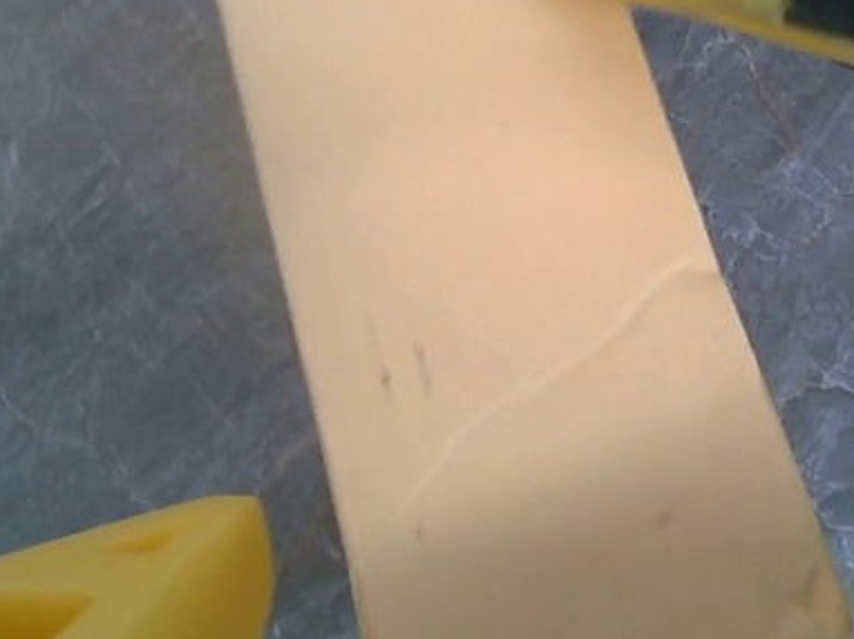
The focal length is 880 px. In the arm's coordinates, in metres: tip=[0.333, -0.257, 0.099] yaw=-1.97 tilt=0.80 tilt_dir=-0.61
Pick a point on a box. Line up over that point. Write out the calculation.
Box: pixel (499, 237)
Going straight down, the gripper lands at: (563, 539)
Gap right in the image ≈ -0.009 m
Gap up in the image ≈ 0.029 m
Image right, in the arm's axes = (cos(yaw), sin(yaw)) = (cos(-1.97), sin(-1.97)) = (-0.389, -0.921)
Image up, in the arm's axes = (-sin(yaw), cos(yaw)) = (0.921, -0.389)
Move = gap right · image right + gap up · image up = -0.009 · (-0.389, -0.921) + 0.029 · (0.921, -0.389) = (0.030, -0.003) m
Target = tip + move = (0.333, -0.257) + (0.030, -0.003) = (0.363, -0.260) m
Length of the move = √(0.030² + (-0.003)²) = 0.030 m
Lined up to begin with (within 0.02 m)? 0.030 ≥ 0.02, so no
